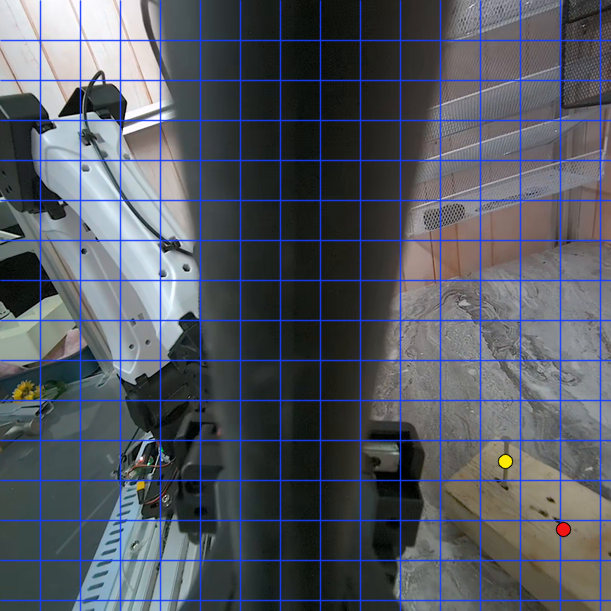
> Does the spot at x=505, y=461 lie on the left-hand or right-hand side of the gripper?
Right.
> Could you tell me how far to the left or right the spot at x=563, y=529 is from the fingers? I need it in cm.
Right by 20.5 cm.
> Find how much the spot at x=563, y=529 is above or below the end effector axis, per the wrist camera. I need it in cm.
Down by 17.1 cm.
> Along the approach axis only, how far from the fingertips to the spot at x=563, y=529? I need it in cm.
About 9.8 cm.
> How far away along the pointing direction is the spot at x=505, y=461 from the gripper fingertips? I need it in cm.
About 14.0 cm.
